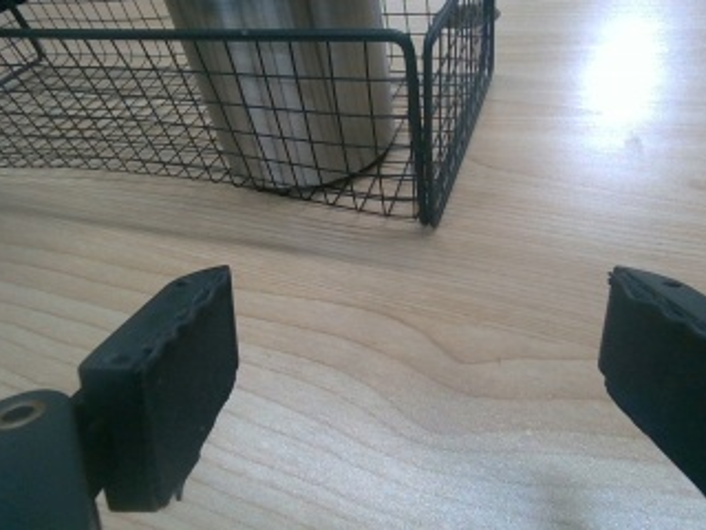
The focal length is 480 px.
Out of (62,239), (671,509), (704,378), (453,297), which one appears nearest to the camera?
(704,378)

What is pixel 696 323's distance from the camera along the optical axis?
6.9 cm

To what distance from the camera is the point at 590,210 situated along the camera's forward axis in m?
0.187

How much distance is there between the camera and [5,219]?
0.252 meters

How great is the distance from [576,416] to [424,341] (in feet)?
0.165

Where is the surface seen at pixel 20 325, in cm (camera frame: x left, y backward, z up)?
(13.1, -19.5, -2.4)

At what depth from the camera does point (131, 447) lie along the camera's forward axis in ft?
0.208

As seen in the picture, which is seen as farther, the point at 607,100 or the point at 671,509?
the point at 607,100

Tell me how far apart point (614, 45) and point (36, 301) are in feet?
1.104

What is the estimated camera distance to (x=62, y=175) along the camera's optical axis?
0.905 feet

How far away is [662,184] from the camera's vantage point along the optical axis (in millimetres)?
191

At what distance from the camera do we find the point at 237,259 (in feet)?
0.659

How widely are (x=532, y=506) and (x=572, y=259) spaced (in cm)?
9.0

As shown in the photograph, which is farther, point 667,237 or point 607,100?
point 607,100

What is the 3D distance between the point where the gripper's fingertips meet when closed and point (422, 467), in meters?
0.052

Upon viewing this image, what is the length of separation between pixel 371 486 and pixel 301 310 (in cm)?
6.9

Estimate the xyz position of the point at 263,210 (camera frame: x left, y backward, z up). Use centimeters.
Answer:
(4.0, -22.2, 2.5)

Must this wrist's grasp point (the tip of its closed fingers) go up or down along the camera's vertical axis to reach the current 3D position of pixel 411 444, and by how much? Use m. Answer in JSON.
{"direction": "down", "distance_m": 0.044}

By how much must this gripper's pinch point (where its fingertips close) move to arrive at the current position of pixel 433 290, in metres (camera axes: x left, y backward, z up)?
(-0.015, -0.061, -0.003)

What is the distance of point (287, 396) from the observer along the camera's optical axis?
15.2 centimetres

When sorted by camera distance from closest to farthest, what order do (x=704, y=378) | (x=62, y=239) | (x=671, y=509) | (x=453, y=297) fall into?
(x=704, y=378) → (x=671, y=509) → (x=453, y=297) → (x=62, y=239)

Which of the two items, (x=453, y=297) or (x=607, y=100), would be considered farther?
(x=607, y=100)

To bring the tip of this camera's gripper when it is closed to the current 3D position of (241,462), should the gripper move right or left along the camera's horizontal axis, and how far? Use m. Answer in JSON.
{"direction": "left", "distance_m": 0.046}

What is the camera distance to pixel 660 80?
24.7cm

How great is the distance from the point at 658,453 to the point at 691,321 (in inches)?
2.83

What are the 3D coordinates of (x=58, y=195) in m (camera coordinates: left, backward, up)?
(0.156, -0.261, 0.037)

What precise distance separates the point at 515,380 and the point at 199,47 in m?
0.164
